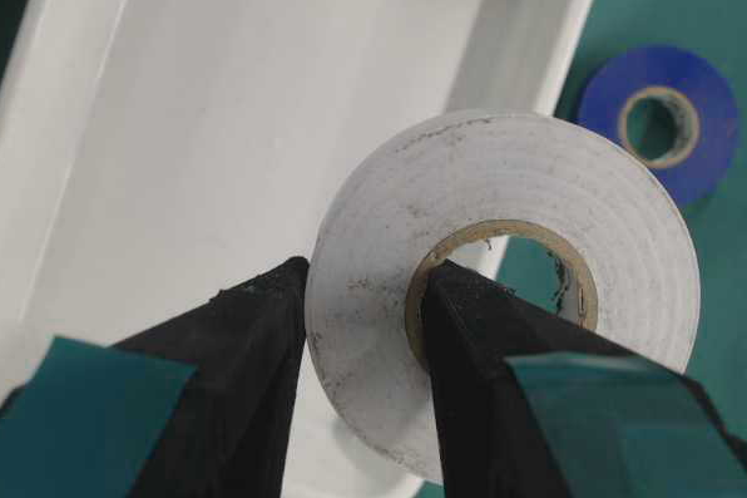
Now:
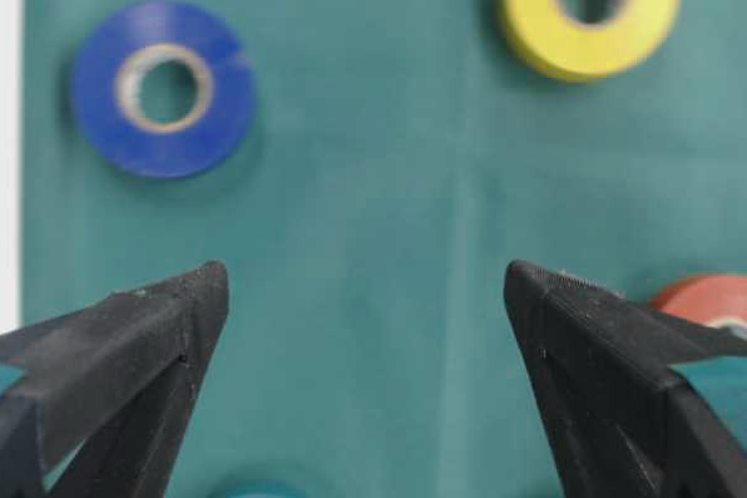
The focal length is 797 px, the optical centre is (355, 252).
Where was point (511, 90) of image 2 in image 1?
out of view
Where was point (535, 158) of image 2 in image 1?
out of view
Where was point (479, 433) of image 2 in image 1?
out of view
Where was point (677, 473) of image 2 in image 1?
on the gripper
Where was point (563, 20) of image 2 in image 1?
out of view
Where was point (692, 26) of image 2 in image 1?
out of view
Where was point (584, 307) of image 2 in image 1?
on the gripper
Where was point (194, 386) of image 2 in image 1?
on the gripper
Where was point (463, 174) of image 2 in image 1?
out of view
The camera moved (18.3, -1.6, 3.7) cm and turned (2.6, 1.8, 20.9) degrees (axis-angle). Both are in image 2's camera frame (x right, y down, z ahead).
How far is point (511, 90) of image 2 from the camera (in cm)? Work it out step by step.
Same point in image 1: out of view, so can't triangulate
Estimated depth ≈ 36.5 cm
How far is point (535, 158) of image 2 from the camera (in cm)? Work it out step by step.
Same point in image 1: out of view, so can't triangulate
Estimated depth ≈ 36.7 cm
